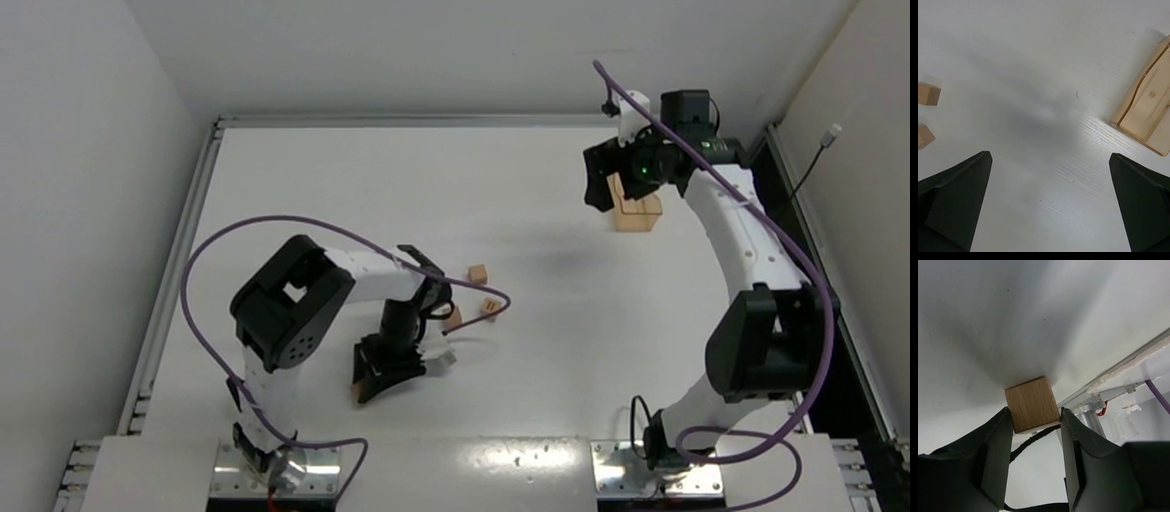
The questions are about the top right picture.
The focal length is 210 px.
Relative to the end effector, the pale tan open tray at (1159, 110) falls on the right.
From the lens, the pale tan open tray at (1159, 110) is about 33.3 centimeters away.
